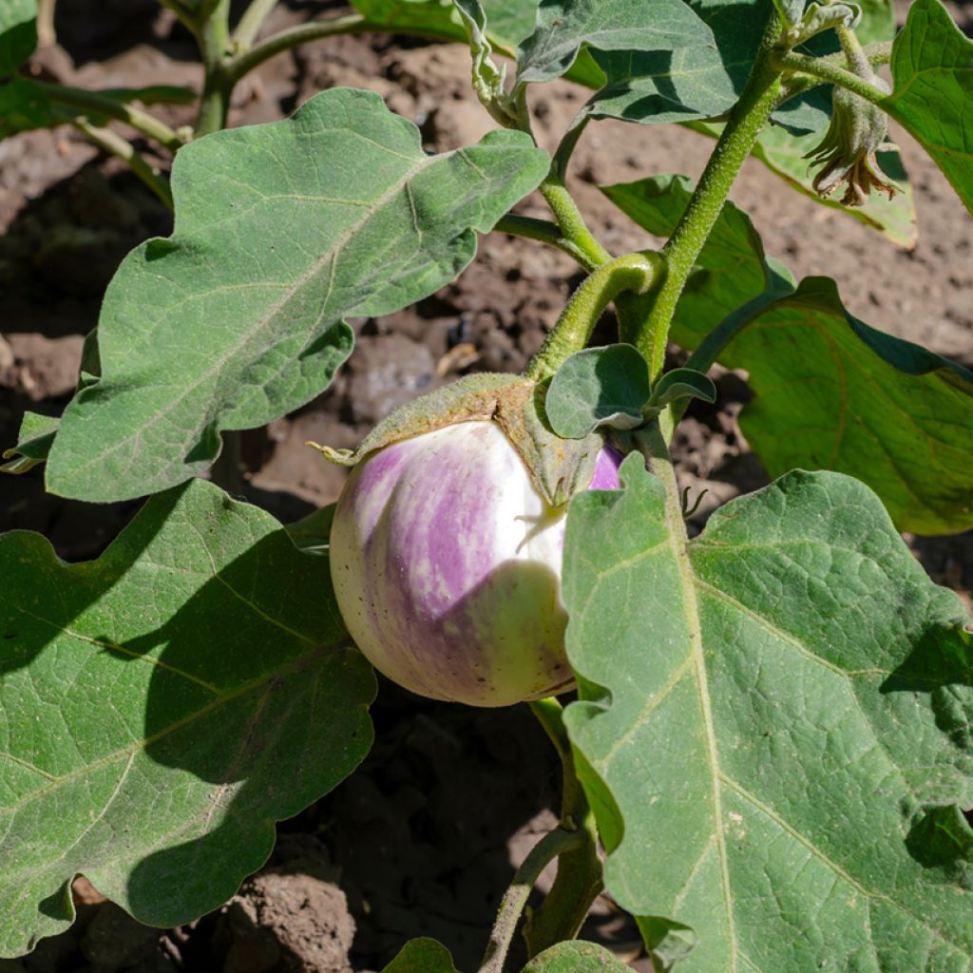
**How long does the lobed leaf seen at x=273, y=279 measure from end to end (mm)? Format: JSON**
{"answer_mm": 163}

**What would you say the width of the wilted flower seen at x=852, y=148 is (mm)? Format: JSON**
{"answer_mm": 23}

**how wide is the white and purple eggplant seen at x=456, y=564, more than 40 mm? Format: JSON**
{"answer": true}

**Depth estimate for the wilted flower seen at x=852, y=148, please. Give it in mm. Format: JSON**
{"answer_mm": 636}

